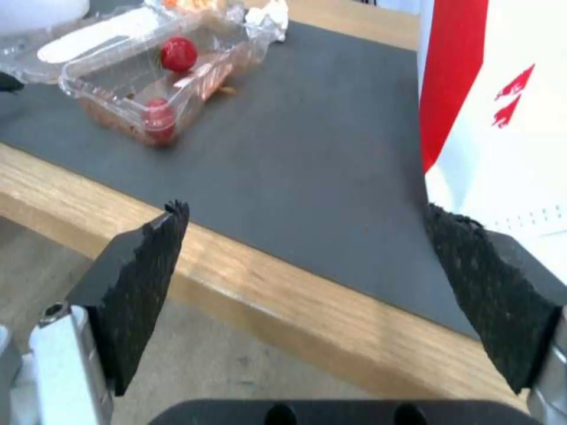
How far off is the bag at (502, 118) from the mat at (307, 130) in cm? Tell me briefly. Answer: Roughly 16.2 centimeters.
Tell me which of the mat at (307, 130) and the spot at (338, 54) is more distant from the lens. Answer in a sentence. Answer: My answer is the spot at (338, 54).
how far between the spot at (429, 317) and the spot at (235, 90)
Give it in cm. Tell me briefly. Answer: Approximately 24.3 centimeters.
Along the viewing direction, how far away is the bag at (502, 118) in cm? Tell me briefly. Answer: 14.4 centimeters or so.
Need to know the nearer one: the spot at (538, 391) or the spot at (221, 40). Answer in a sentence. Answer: The spot at (538, 391) is nearer.
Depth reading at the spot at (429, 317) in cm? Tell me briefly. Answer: Maybe 15.9 centimeters.
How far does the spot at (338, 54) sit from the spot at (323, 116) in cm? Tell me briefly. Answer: 14.8 centimeters or so.
